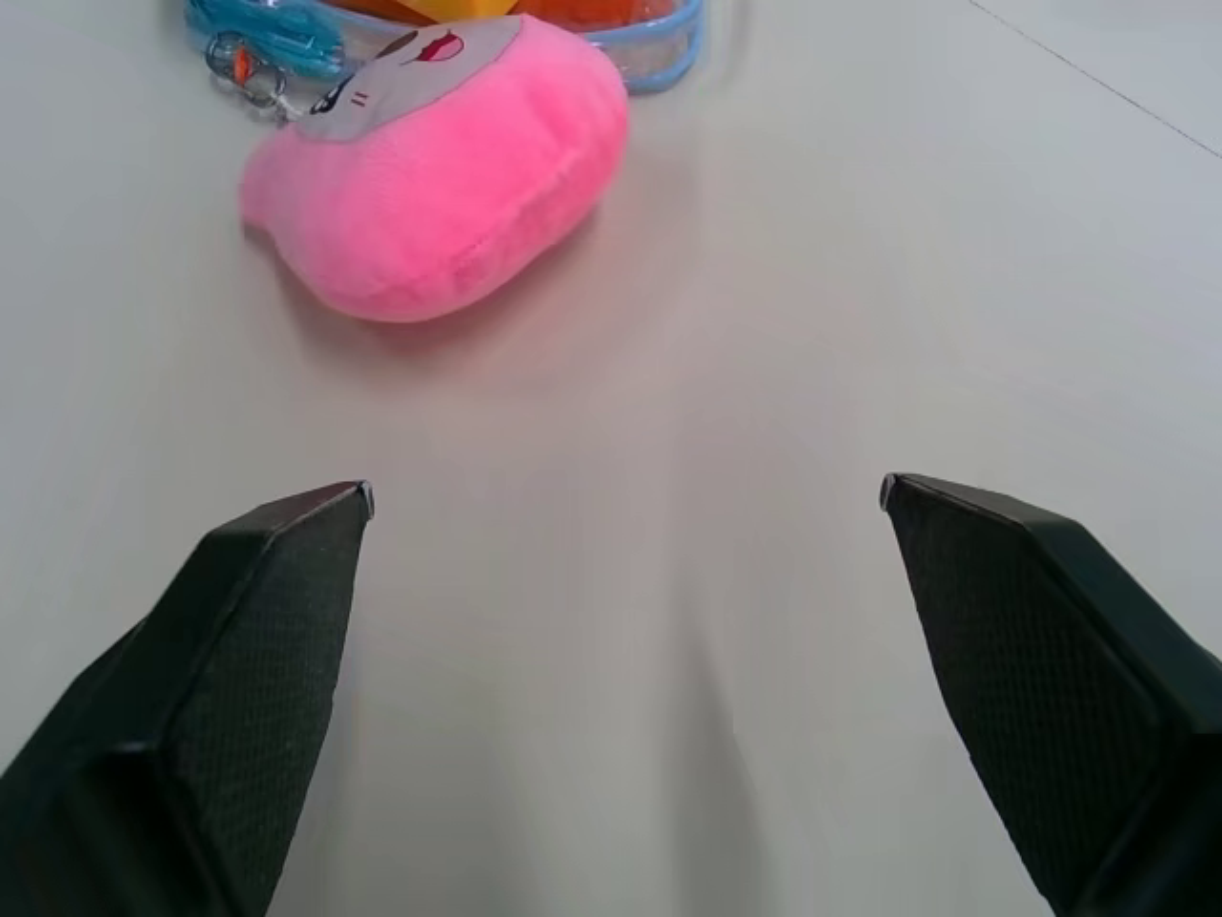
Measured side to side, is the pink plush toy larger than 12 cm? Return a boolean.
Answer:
false
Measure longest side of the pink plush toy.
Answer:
I make the pink plush toy about 10 cm.
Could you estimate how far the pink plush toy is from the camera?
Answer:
The camera is 17 cm from the pink plush toy.
